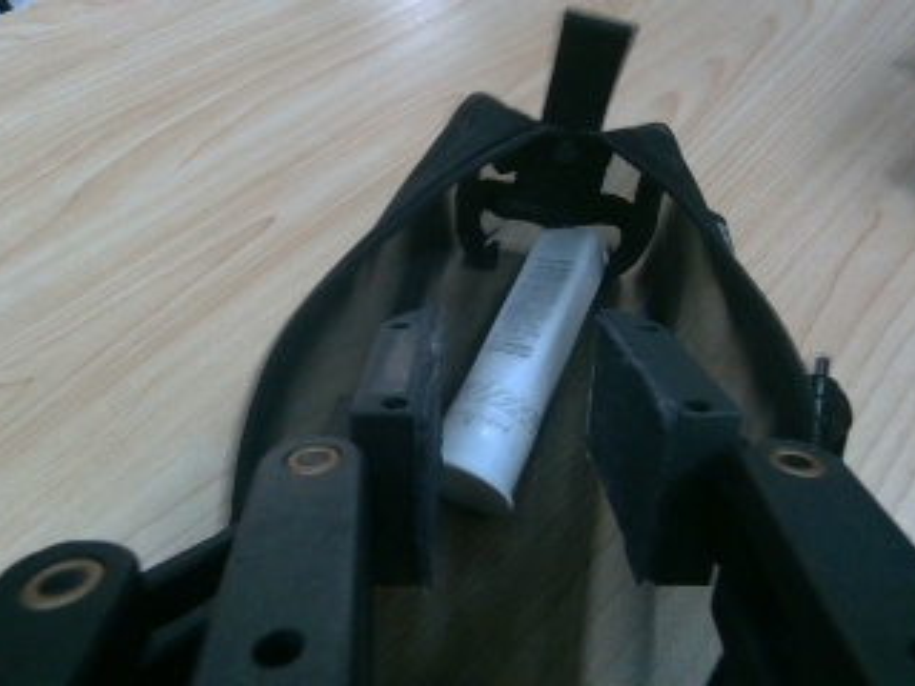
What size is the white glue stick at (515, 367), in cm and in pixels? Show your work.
Real size ~ 8.9 cm
Opposite edges: (462, 505), (568, 231)
Size in the image = sqrt((568 - 462)**2 + (505 - 231)**2) = 294 px
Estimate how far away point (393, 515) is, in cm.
8.0
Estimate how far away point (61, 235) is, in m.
0.217
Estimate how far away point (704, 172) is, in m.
0.240
